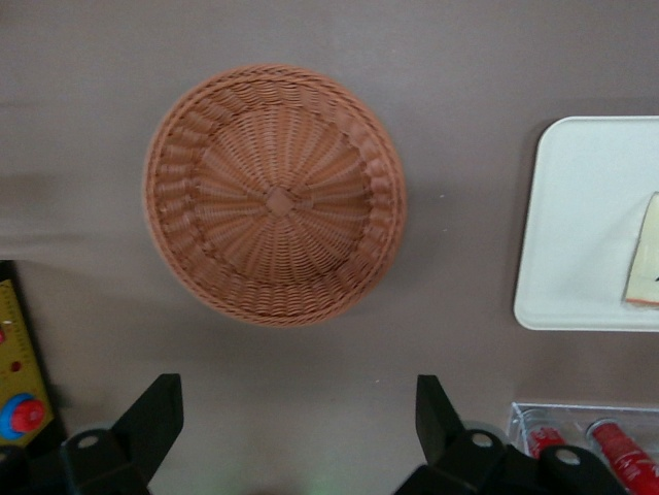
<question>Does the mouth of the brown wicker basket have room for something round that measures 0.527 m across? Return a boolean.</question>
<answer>False</answer>
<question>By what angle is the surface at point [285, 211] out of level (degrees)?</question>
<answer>1°.</answer>
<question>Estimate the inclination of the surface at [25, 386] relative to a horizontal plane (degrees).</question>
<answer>88°.</answer>
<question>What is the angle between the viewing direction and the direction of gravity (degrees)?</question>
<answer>18°.</answer>
